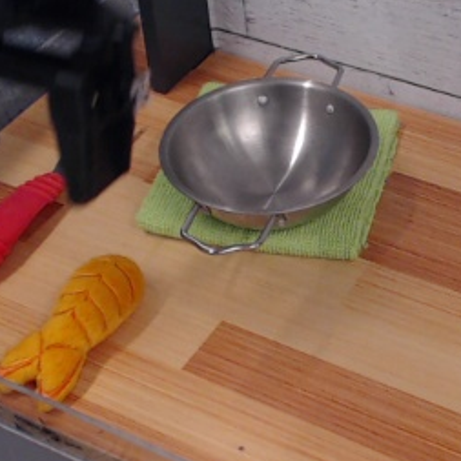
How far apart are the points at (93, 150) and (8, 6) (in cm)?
5.0
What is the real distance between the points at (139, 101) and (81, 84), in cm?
2.0
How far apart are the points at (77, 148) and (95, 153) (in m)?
0.006
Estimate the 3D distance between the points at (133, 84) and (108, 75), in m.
0.010
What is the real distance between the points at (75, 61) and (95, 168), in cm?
3.6
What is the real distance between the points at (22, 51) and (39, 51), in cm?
0.5
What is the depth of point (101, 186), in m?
0.377
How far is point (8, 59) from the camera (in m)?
0.357
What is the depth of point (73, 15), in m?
0.341
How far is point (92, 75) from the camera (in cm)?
34.1
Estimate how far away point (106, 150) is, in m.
0.374
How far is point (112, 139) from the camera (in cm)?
37.5
